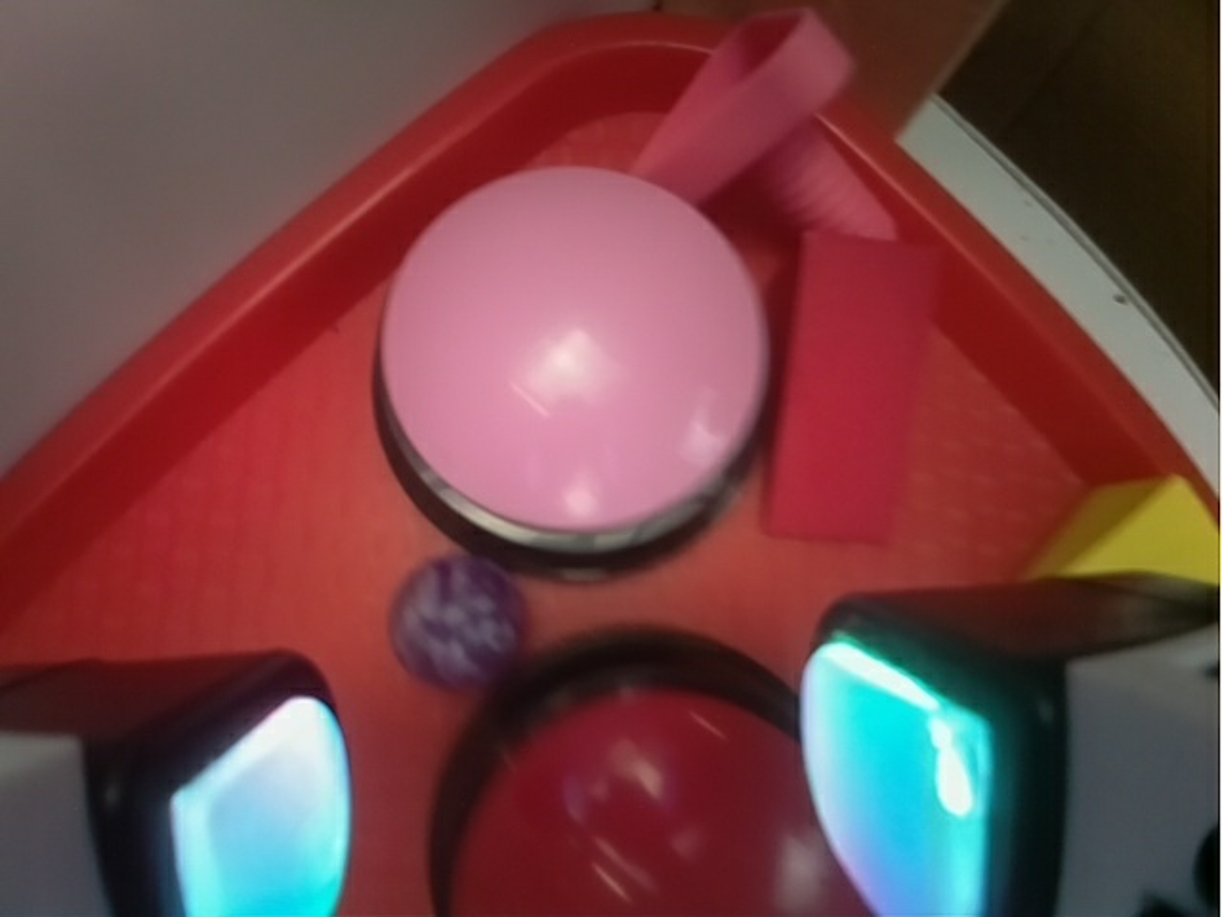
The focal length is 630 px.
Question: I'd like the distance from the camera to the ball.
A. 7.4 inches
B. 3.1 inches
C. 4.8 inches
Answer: C.

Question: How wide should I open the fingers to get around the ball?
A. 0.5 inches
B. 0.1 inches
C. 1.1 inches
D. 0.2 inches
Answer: C.

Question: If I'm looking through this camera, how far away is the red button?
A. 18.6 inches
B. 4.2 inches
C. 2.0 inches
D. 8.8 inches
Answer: B.

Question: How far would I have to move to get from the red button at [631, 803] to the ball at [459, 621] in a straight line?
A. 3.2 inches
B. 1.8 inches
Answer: B.

